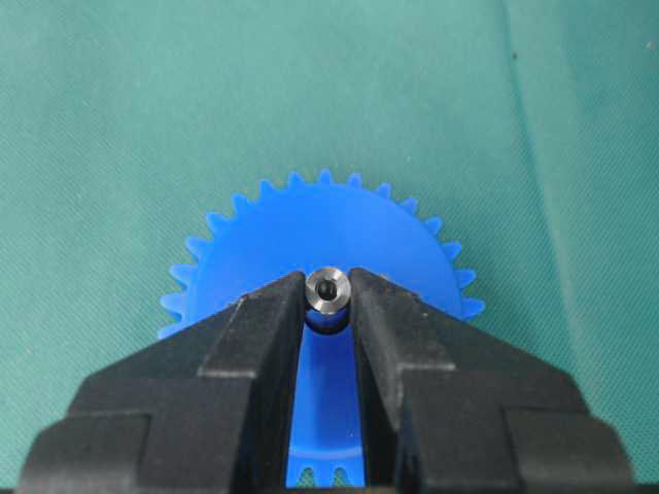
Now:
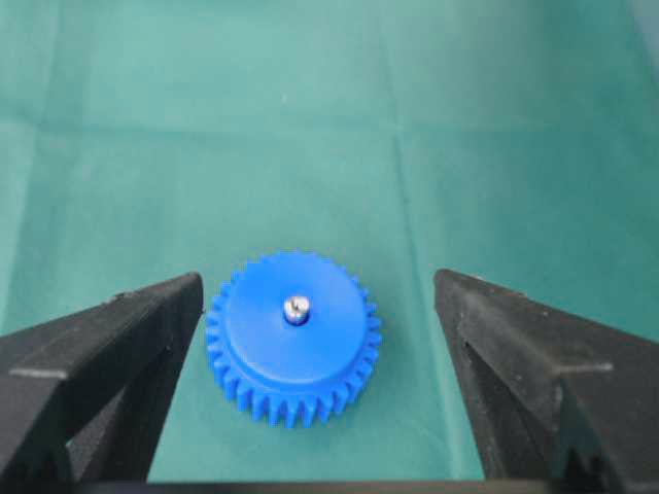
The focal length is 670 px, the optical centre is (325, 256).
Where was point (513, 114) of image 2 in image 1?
out of view
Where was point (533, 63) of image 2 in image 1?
out of view
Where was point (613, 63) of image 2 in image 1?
out of view
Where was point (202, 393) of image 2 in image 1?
hidden
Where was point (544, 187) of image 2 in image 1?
out of view
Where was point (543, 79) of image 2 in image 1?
out of view
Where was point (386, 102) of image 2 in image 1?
out of view
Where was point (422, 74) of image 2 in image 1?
out of view
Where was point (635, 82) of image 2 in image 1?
out of view
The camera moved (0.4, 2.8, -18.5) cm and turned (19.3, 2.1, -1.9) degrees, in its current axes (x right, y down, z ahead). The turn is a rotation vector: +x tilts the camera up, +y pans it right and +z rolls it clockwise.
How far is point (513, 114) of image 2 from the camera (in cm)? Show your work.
In image 1: out of view, so can't triangulate
Depth ≈ 47.5 cm
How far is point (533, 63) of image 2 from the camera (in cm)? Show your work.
In image 1: out of view, so can't triangulate
Depth ≈ 50.5 cm
